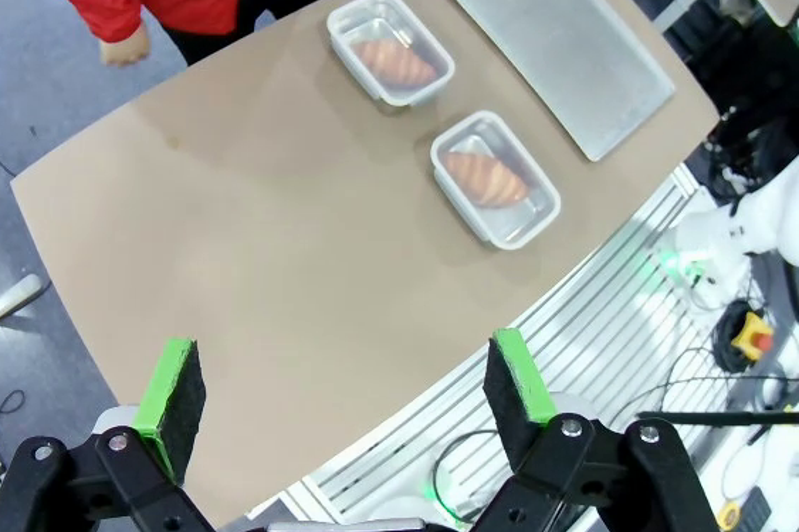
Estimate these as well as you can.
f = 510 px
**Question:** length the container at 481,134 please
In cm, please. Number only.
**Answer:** 19.5

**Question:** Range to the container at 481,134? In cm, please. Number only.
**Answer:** 75.6

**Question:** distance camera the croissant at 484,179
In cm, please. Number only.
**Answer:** 71.5

